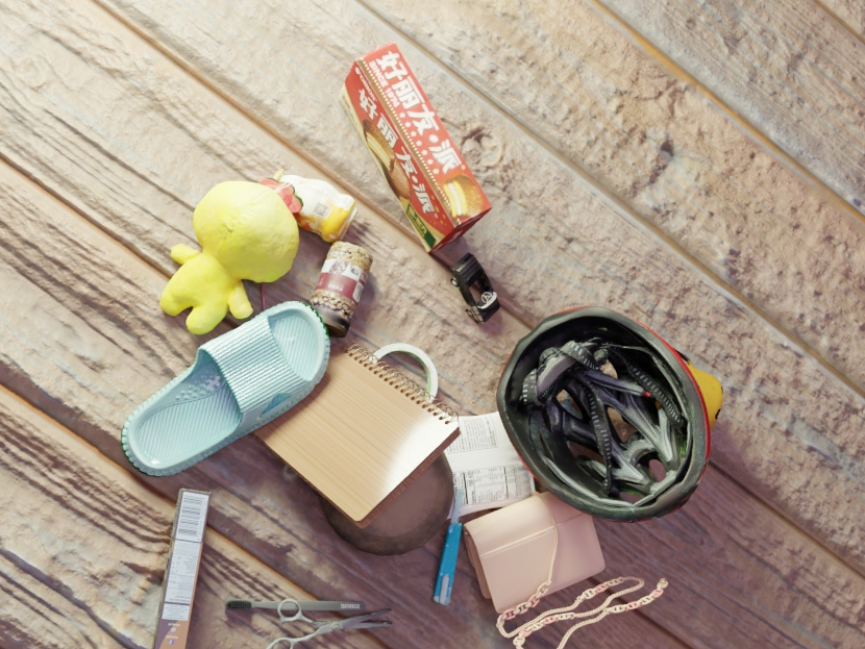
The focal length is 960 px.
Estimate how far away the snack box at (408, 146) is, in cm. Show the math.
Opposite edges: (357, 58), (461, 235)
Real size across the line of sight: about 25.4 cm
Size in pixels = sqrt((461 - 357)^2 + (235 - 58)^2) = 205 px
Depth = focal length * real size / size in pixels = 960 * 25.4 / 205 = 118.9 cm
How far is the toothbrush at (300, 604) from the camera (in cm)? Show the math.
Opposite edges: (225, 604), (365, 607)
Real size across the line of sight: about 16.5 cm
Size in pixels = sqrt((365 - 225)^2 + (607 - 604)^2) = 140 px
Depth = focal length * real size / size in pixels = 960 * 16.5 / 140 = 113.1 cm
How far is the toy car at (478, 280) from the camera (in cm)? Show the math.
Opposite edges: (459, 259), (490, 318)
Real size across the line of sight: about 8.4 cm
Size in pixels = sqrt((490 - 459)^2 + (318 - 259)^2) = 67 px
Depth = focal length * real size / size in pixels = 960 * 8.4 / 67 = 120.4 cm
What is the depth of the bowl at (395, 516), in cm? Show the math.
Opposite edges: (327, 520), (452, 475)
Real size across the line of sight: about 15.7 cm
Size in pixels = sqrt((452 - 327)^2 + (520 - 475)^2) = 133 px
Depth = focal length * real size / size in pixels = 960 * 15.7 / 133 = 113.3 cm
